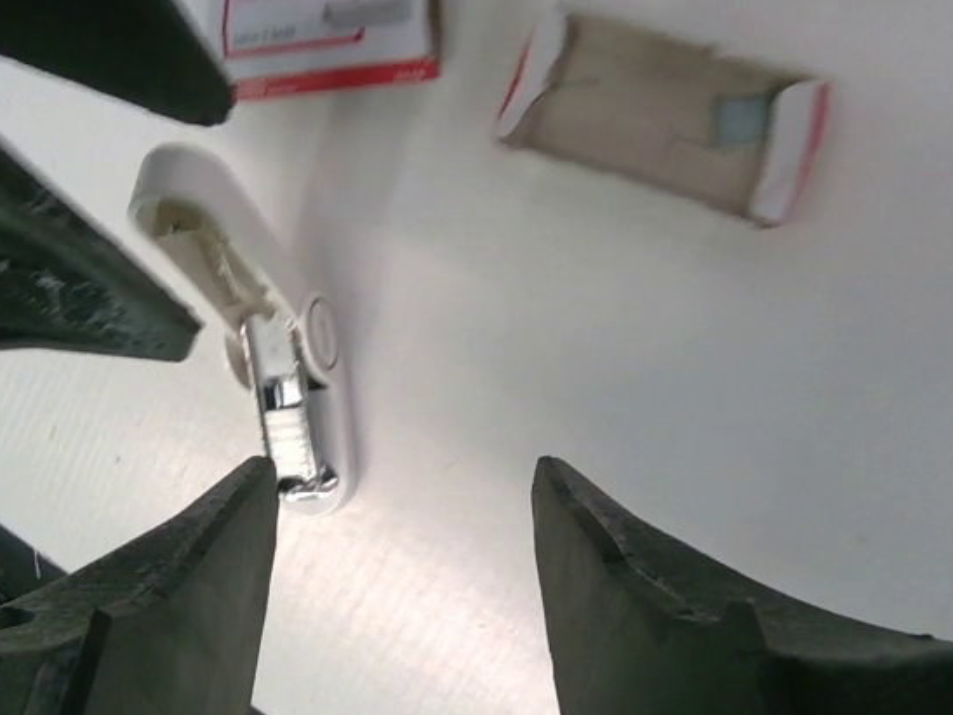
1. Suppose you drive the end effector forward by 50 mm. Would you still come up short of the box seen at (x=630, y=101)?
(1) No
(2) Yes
(2) Yes
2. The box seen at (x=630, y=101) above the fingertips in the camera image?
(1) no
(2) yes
(2) yes
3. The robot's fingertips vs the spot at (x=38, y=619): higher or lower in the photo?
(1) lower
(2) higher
(2) higher
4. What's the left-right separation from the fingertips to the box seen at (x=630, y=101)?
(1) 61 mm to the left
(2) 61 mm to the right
(2) 61 mm to the right
